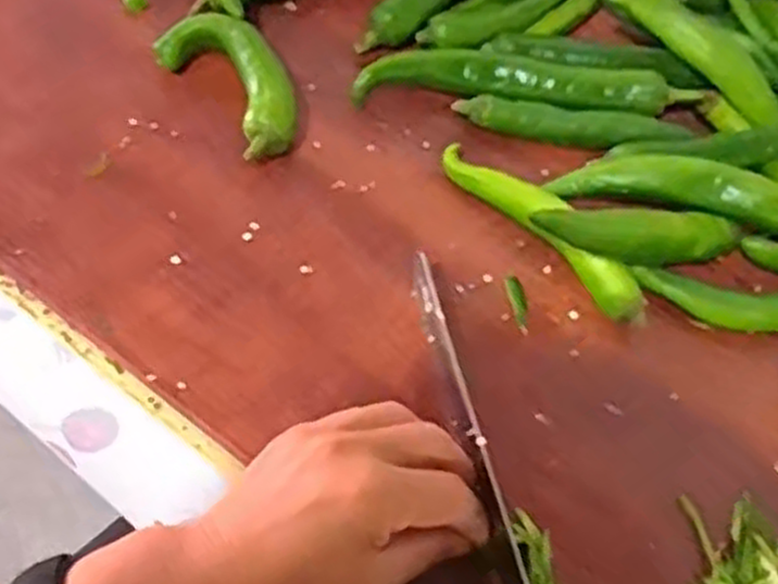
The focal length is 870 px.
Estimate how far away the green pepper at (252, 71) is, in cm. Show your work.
Opposite edges: (178, 21), (293, 146)
Actual span ≈ 9.3 cm
Apparent span = √((293 - 178)² + (146 - 21)²) = 170 px
Distance = focal length × actual span / apparent span = 870 × 9.3 / 170 = 47.6 cm
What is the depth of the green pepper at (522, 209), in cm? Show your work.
Opposite edges: (450, 144), (643, 312)
Actual span ≈ 13.2 cm
Apparent span = √((643 - 450)² + (312 - 144)²) = 256 px
Distance = focal length × actual span / apparent span = 870 × 13.2 / 256 = 44.9 cm
